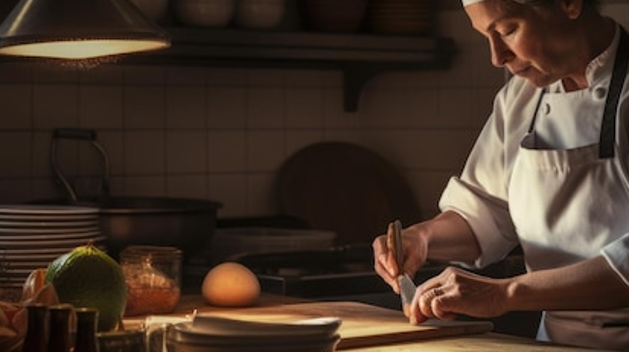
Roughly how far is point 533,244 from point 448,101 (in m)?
2.32

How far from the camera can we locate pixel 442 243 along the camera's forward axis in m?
3.52

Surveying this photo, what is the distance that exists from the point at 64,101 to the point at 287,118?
3.14 feet

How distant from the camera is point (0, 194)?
4.95m

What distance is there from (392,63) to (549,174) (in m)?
2.37

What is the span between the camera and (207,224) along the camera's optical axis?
4.50 m

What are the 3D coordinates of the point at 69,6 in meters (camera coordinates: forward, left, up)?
(2.66, 0.43, 0.29)

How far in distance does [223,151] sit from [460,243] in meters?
2.11

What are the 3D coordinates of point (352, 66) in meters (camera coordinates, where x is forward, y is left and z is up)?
(5.77, -0.14, 0.42)

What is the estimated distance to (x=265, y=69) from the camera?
18.5ft

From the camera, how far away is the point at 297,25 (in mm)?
5674

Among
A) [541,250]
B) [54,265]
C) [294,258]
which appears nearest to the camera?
[54,265]

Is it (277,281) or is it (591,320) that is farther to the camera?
(277,281)

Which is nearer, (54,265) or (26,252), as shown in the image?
(54,265)

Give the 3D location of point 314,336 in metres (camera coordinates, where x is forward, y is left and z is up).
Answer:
(2.40, 0.00, -0.25)

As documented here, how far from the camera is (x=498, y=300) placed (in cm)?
295

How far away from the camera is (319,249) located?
4.74 m

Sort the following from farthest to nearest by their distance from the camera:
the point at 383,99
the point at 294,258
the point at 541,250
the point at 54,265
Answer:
the point at 383,99, the point at 294,258, the point at 541,250, the point at 54,265

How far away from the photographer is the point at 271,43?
16.9ft

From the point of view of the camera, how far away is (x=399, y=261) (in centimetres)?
327

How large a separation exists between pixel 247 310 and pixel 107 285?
57cm

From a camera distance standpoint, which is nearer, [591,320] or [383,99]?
[591,320]

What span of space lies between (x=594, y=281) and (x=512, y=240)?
2.23 feet
